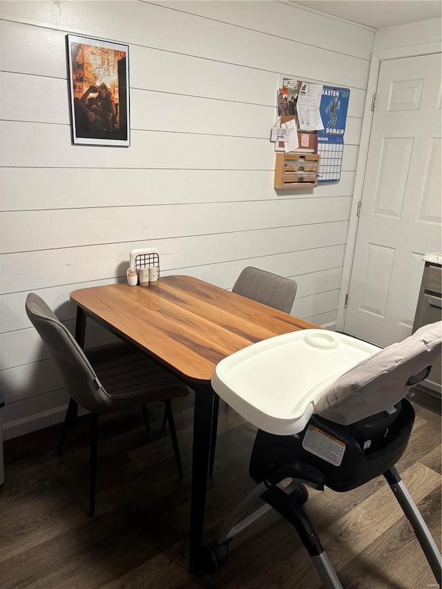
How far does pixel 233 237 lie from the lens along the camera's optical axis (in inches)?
111

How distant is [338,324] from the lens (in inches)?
148

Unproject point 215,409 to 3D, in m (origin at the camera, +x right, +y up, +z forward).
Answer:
(-0.03, -0.53, 2.08)

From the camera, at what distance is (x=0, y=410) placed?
207 centimetres

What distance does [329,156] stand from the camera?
124 inches

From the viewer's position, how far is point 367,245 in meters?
3.47

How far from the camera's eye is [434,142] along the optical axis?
2.95 m

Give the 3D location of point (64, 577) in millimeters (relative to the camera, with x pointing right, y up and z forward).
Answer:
(-531, -960, 1536)

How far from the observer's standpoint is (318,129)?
9.73 ft

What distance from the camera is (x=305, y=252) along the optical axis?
129 inches

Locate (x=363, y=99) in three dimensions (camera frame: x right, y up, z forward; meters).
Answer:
(1.02, 1.40, 3.24)

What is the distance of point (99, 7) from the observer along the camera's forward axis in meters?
1.96

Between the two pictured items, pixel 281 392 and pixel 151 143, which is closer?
pixel 281 392

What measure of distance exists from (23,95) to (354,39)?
2245 mm

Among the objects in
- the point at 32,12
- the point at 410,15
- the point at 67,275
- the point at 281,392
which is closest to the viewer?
the point at 281,392

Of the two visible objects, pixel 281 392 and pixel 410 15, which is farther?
pixel 410 15

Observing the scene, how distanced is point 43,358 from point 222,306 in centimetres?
94

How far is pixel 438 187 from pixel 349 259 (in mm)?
851

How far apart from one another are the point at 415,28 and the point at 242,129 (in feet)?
4.51

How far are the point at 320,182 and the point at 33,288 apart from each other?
2.04m

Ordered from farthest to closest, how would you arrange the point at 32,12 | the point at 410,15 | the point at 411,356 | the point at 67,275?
the point at 410,15, the point at 67,275, the point at 32,12, the point at 411,356

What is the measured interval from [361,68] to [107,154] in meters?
2.02

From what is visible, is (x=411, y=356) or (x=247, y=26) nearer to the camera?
(x=411, y=356)
